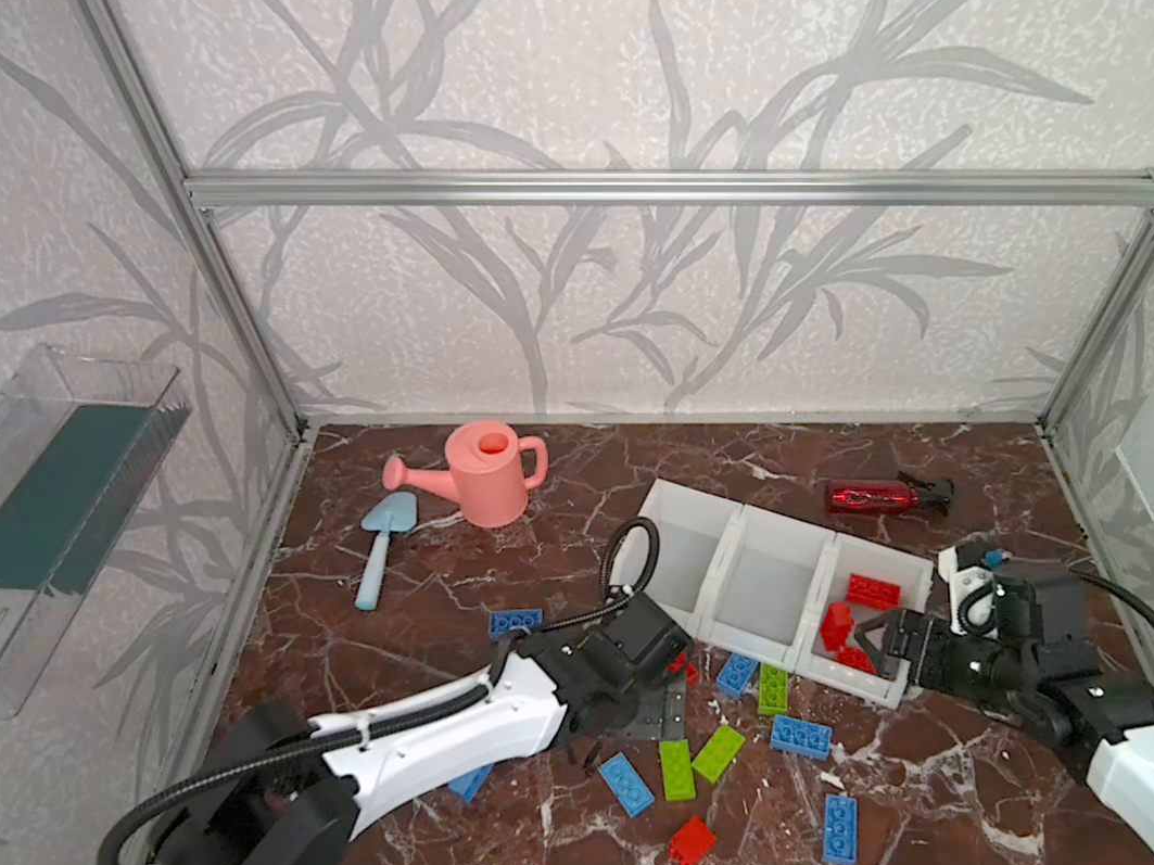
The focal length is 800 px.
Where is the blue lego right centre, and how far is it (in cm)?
(787, 734), 89.8 cm
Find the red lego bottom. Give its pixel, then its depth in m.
(694, 838), 0.814 m
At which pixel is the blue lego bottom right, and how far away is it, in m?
(841, 816), 0.836 m
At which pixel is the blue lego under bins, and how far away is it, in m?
(734, 675), 0.942 m
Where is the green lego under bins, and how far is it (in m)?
(773, 678), 0.939 m
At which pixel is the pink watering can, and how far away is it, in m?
(492, 471), 1.026 m
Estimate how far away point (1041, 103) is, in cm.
91.2
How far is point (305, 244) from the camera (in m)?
1.038
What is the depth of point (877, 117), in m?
0.925
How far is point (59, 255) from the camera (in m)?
0.790
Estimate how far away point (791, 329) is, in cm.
116.3
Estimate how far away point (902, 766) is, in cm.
89.2
